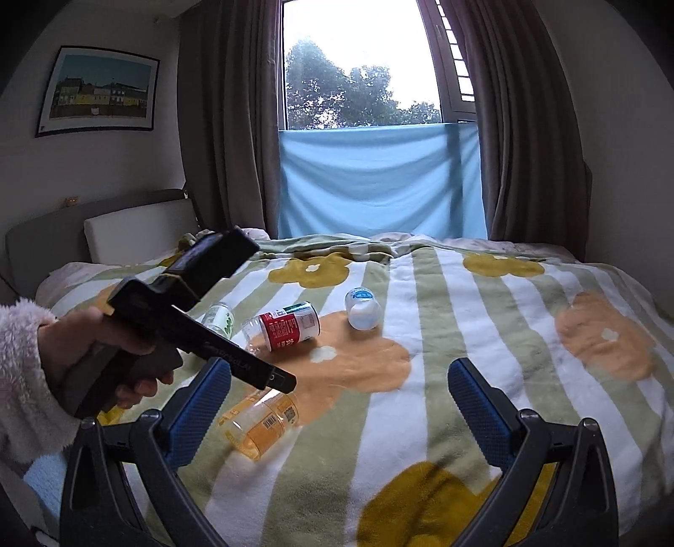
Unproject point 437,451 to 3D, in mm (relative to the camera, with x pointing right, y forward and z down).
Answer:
(94, 194, 156)

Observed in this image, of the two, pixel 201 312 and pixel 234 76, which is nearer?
pixel 201 312

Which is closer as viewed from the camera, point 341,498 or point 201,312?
point 341,498

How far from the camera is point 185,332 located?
14.8 centimetres

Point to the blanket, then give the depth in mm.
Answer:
[485, 320], 410 mm

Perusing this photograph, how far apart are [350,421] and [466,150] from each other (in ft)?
4.148

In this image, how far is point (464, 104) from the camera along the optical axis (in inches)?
36.39

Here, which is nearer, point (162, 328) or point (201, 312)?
point (162, 328)

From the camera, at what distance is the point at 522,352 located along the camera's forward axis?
0.981 ft

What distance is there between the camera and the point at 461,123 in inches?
38.27

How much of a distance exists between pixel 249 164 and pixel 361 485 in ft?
3.998

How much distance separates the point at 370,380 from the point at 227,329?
0.835ft

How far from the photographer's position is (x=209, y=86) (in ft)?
3.086

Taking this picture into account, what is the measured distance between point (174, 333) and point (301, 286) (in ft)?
1.674

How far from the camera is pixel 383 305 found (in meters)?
0.522

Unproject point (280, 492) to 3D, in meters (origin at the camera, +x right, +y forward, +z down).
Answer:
(-0.052, 0.174, 0.186)

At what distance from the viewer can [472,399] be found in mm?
85

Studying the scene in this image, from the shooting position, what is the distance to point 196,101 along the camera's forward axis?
0.981 m
